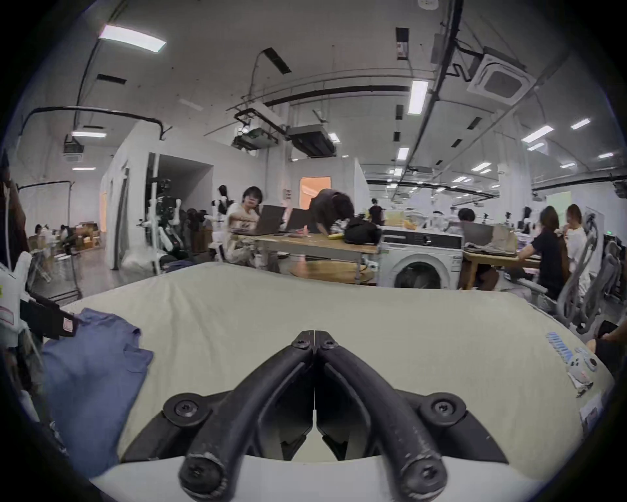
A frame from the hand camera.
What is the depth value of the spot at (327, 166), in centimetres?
about 577.9 cm
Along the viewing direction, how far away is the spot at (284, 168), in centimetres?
about 575.2 cm
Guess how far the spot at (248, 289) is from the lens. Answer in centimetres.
about 74.7 cm
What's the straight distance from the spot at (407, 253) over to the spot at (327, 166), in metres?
about 5.475 m
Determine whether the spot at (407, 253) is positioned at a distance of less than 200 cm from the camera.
yes
